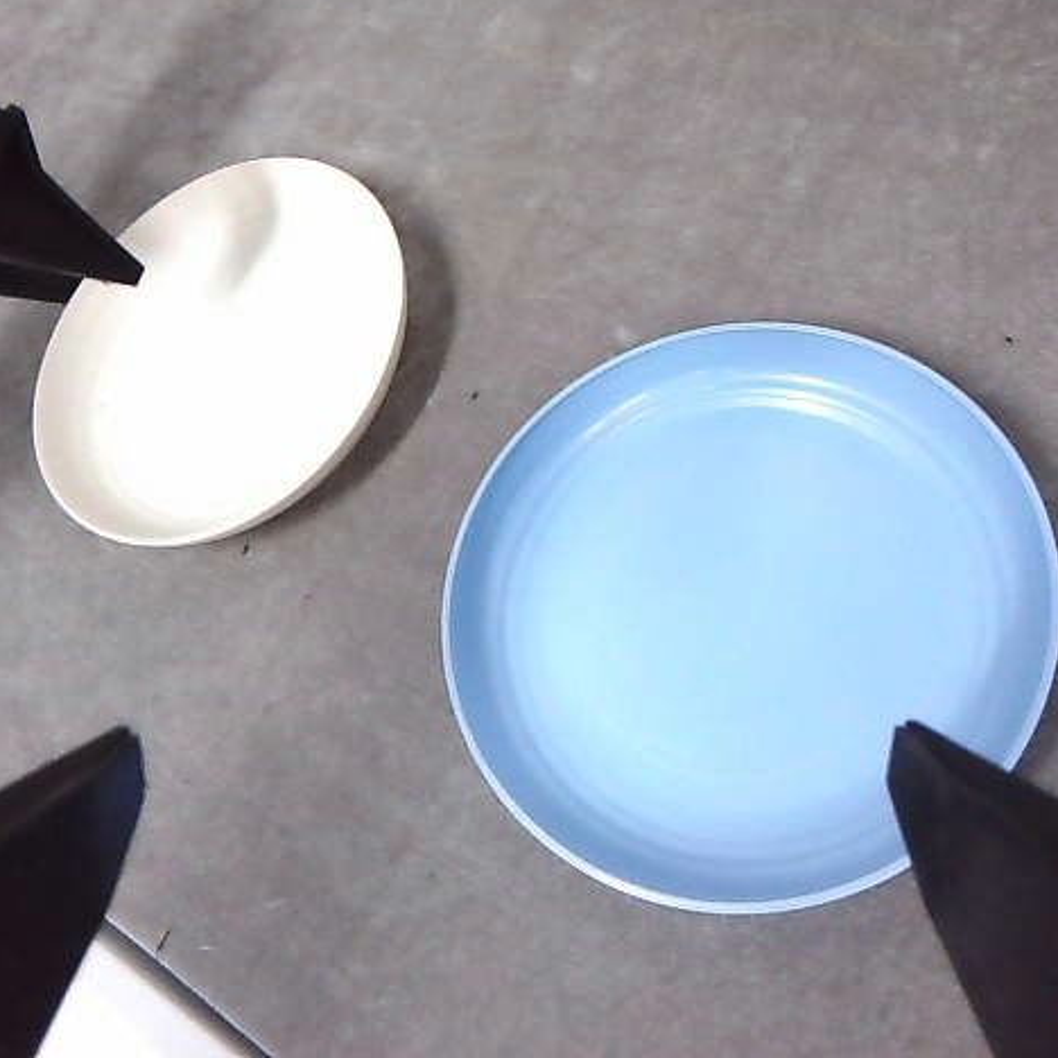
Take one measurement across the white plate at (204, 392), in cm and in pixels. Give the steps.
Physical size ≈ 19.7 cm
Edge pixels: (84, 526), (363, 188)
Apparent size = √((363 - 84)² + (526 - 188)²) = 438 px
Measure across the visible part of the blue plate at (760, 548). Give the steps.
Physical size ≈ 19.7 cm
Edge pixels: (525, 823), (973, 402)
Apparent size = √((973 - 525)² + (823 - 402)²) = 615 px
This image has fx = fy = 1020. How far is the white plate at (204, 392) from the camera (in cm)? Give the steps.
Depth = focal length · physical size / apparent size = 1020 · 19.7 / 438 = 45.9 cm
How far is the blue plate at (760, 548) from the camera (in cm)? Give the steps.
Depth = focal length · physical size / apparent size = 1020 · 19.7 / 615 = 32.7 cm
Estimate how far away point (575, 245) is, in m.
0.442
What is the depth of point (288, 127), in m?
0.545
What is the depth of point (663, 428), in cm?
38.2
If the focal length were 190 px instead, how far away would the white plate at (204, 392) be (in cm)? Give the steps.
Depth = focal length · physical size / apparent size = 190 · 19.7 / 438 = 8.5 cm
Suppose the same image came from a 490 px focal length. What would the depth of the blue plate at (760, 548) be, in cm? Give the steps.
Depth = focal length · physical size / apparent size = 490 · 19.7 / 615 = 15.7 cm
